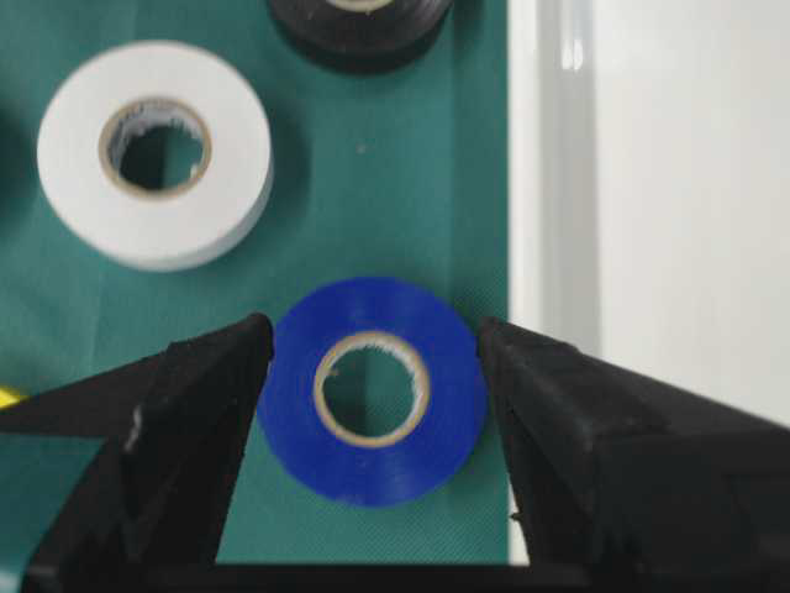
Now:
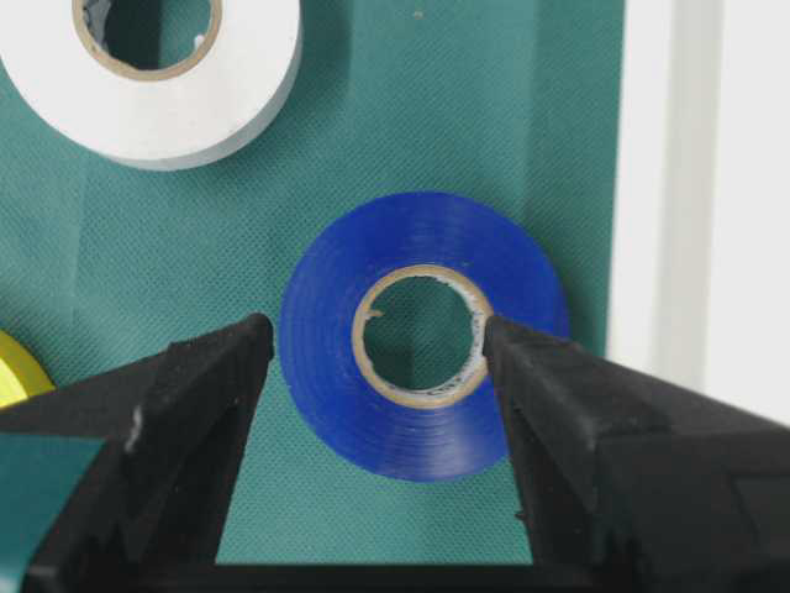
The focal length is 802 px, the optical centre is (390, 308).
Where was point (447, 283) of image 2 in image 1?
[391, 349]
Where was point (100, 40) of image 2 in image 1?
[118, 170]
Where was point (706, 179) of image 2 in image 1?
[593, 264]
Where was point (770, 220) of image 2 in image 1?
[646, 294]
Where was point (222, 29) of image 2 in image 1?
[212, 162]
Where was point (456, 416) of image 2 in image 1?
[400, 452]
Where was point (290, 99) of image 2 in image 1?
[265, 214]
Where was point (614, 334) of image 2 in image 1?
hidden
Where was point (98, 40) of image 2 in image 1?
[116, 170]
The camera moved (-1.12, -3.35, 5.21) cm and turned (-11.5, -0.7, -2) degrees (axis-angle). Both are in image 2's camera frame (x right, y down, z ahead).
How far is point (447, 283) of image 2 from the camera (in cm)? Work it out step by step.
Match in image 1: (391, 349)
Lens distortion: small
Corrected for the turn = (391, 349) rotated by (11.5, 0.7, 2) degrees = (402, 187)
Disparity in y = 187 - 283 = -96 px
Pixels from centre = 187 - 308 = -121 px
Depth = (focal length * move down - pixels from centre * move ahead) / disparity = (802 * (-3.35) - (-121) * 5.21) / (-96) = (-2686.7 - (-630.41)) / (-96) = -2056.29 / (-96) = 21.4 cm
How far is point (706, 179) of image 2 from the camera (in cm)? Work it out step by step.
Match in image 1: (593, 264)
Lens distortion: small
Corrected for the turn = (593, 264) rotated by (11.5, 0.7, 2) degrees = (614, 106)
Disparity in x = 614 - 706 = -92 px
Pixels from centre = 614 - 390 = 224 px
Depth = (focal length * move right - pixels from centre * move ahead) / disparity = (802 * (-1.12) - 224 * 5.21) / (-92) = (-898.24 - 1167.04) / (-92) = -2065.28 / (-92) = 22.4 cm
